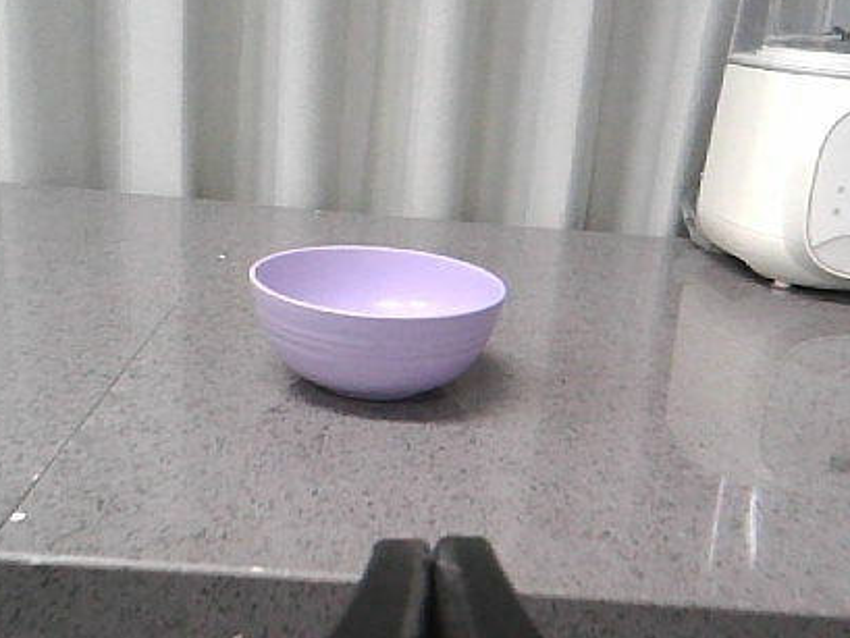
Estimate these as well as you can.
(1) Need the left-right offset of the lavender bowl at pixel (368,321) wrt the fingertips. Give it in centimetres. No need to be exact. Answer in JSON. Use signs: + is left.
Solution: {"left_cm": 3}
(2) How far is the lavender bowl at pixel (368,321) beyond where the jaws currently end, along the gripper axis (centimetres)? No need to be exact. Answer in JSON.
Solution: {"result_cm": 35}
